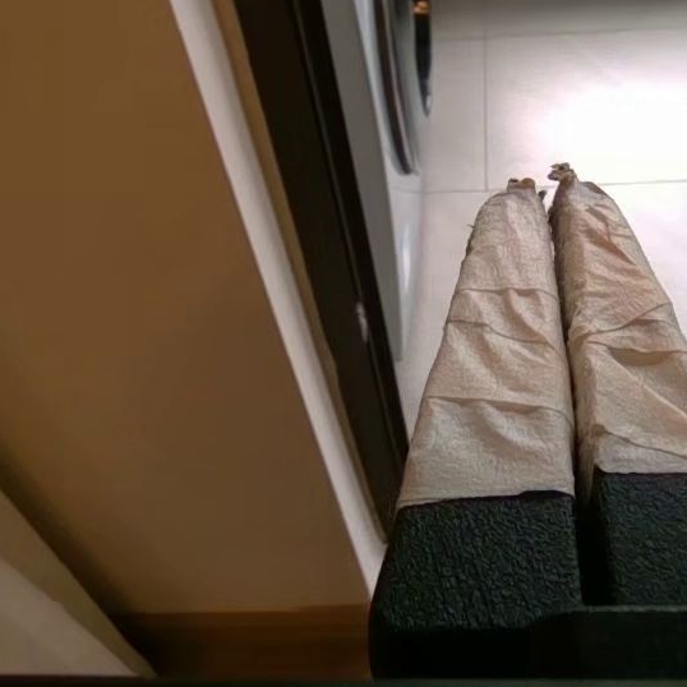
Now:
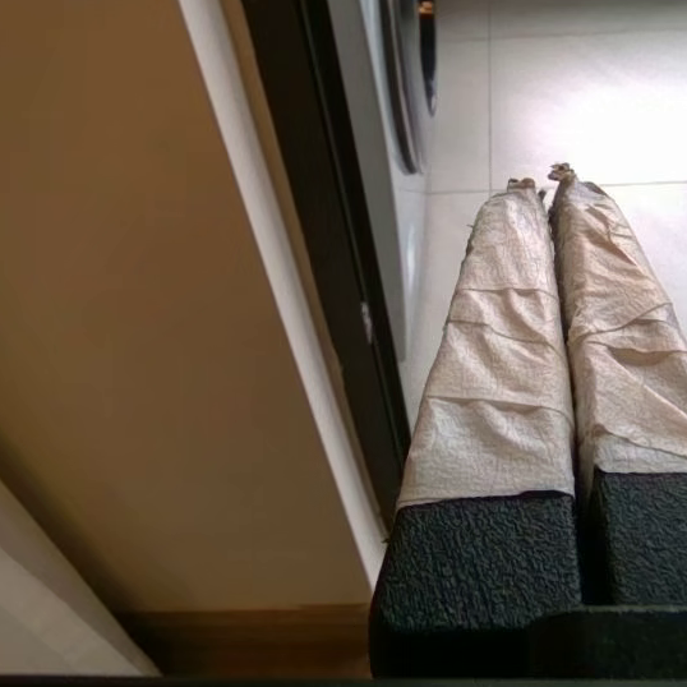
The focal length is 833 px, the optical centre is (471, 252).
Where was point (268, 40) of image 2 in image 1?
[261, 41]
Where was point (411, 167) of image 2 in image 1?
[407, 168]
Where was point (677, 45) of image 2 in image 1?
[672, 44]
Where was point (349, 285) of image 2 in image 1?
[344, 286]
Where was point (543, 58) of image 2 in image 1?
[538, 57]
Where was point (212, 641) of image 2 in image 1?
[209, 643]
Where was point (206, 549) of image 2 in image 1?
[202, 551]
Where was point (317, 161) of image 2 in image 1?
[311, 162]
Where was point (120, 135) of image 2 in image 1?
[113, 138]
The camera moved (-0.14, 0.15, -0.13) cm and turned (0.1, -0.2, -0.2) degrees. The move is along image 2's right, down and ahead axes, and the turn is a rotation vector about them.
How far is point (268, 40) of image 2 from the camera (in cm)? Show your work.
Match in image 1: (261, 41)
Lens distortion: small
Corrected for the turn = (261, 41) rotated by (-0.1, 0.2, 0.2) degrees = (265, 42)
Parallax in x = 265 - 268 = -3 px, too small to triangulate
Estimated depth ≈ 55.9 cm
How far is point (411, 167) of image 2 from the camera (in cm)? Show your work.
Match in image 1: (407, 168)
Lens distortion: small
Corrected for the turn = (407, 168) rotated by (-0.1, 0.2, 0.2) degrees = (410, 169)
Parallax in y = 169 - 167 = 2 px, too small to triangulate
Estimated depth ≈ 119.2 cm
